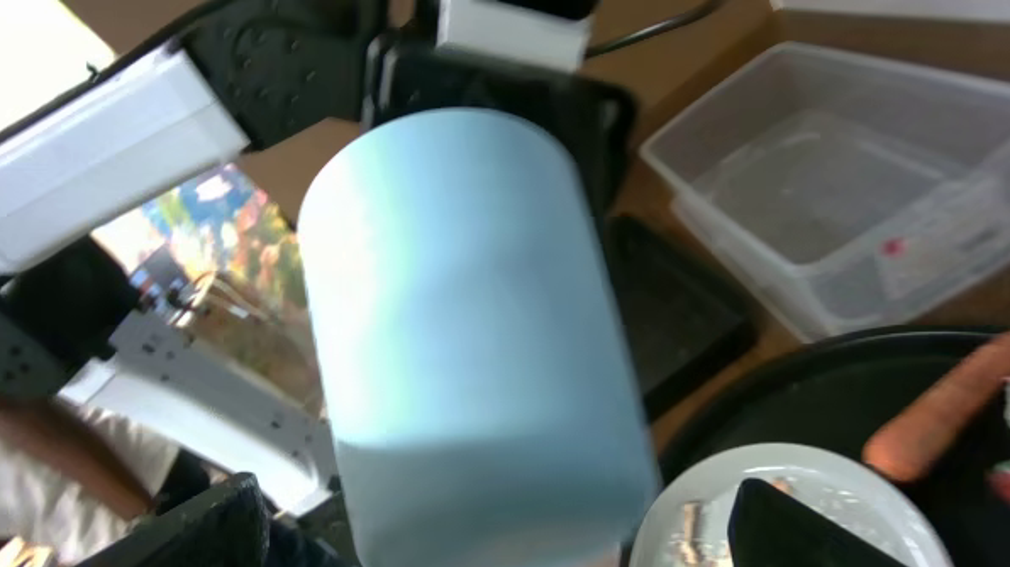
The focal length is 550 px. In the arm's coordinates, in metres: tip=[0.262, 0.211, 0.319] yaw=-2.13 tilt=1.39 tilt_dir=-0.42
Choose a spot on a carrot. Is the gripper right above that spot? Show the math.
Carrot: pixel (910, 440)
Where the gripper would land: (488, 504)
Gap right in the picture ~ 0.102 m
Gap up in the picture ~ 0.162 m
Picture right, in the arm's axes = (cos(yaw), sin(yaw)) = (cos(-2.13), sin(-2.13)) = (-0.531, -0.848)
Picture up, in the arm's axes = (-sin(yaw), cos(yaw)) = (0.848, -0.531)
Move = gap right * picture right + gap up * picture up = 0.102 * (-0.531, -0.848) + 0.162 * (0.848, -0.531) = (0.083, -0.173) m
Goal = tip + move = (0.262, 0.211) + (0.083, -0.173) = (0.345, 0.038) m
Length of the move = sqrt(0.083**2 + (-0.173)**2) = 0.192 m
Lined up (within 0.02 m)? 0.192 >= 0.02, so no
